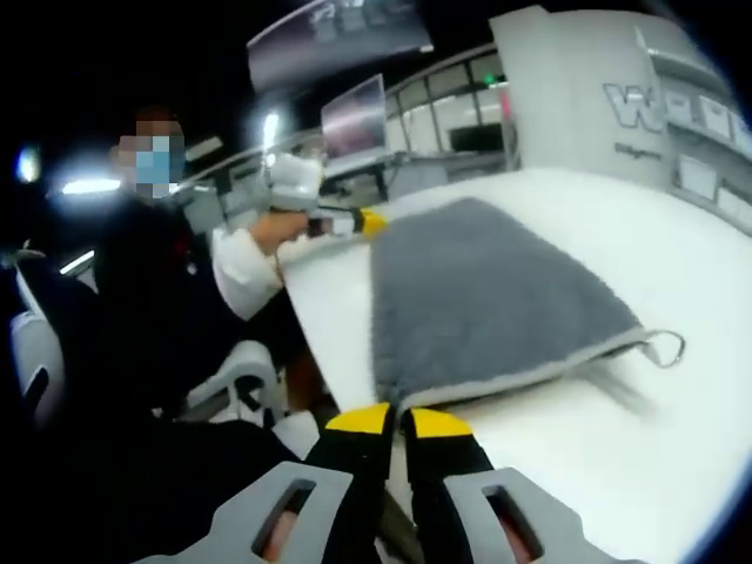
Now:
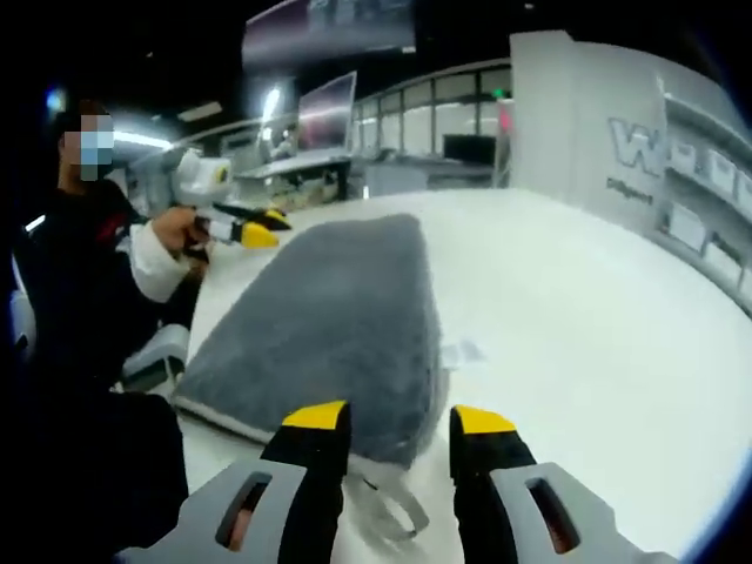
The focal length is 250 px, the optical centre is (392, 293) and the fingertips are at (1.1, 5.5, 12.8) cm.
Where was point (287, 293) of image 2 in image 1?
[421, 273]
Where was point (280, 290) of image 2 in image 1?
[411, 272]
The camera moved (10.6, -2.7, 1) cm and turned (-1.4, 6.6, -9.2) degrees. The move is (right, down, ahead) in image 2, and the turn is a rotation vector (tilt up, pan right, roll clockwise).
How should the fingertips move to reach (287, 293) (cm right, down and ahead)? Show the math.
In image 1: (421, 273)
Lens distortion: too large to triangulate
Estimated depth ≈ 22.0 cm
Right of the camera ≈ -9.9 cm
Down from the camera ≈ 0.0 cm
From the fingertips = (right, down, depth) − fingertips = (-9.9, 0.0, 22.0) − (1.1, 5.5, 12.8) = (-11.0, -5.5, 9.2) cm
Is that point where the fingertips would close? no
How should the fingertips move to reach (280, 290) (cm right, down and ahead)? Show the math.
In image 1: (411, 272)
Lens distortion: too large to triangulate
Estimated depth ≈ 22.3 cm
Right of the camera ≈ -10.8 cm
Down from the camera ≈ -0.2 cm
From the fingertips = (right, down, depth) − fingertips = (-10.8, -0.2, 22.3) − (1.1, 5.5, 12.8) = (-11.9, -5.7, 9.5) cm
Is that point where the fingertips would close? no
